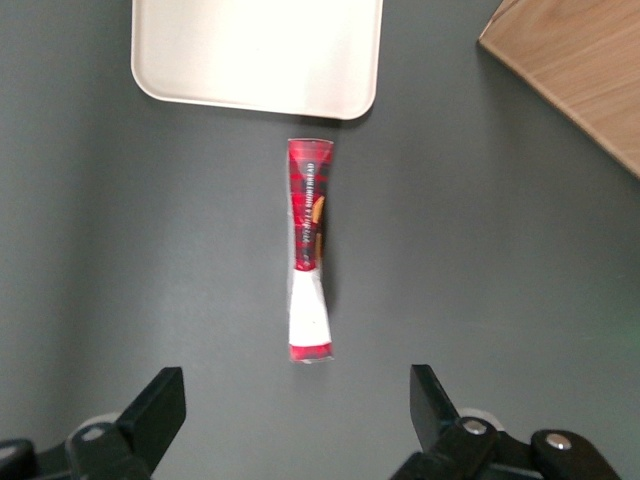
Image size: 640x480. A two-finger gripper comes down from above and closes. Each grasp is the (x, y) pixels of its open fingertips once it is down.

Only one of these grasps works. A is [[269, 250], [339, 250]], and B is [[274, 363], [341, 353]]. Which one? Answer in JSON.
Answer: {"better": "A", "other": "off_balance"}

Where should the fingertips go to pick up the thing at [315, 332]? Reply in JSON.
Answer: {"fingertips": [[280, 251], [329, 250]]}

